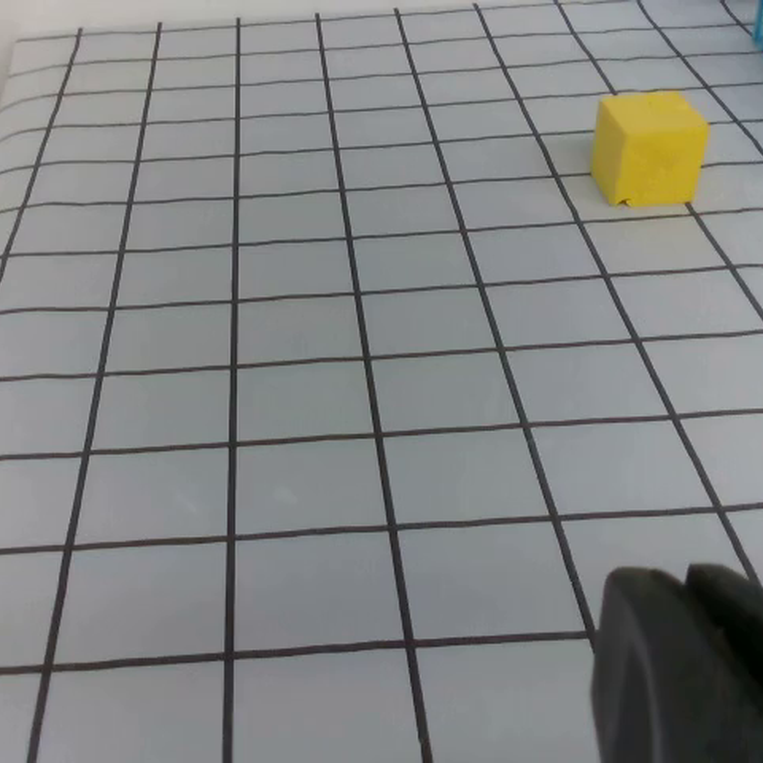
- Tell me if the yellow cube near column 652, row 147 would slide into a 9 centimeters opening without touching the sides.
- Yep.
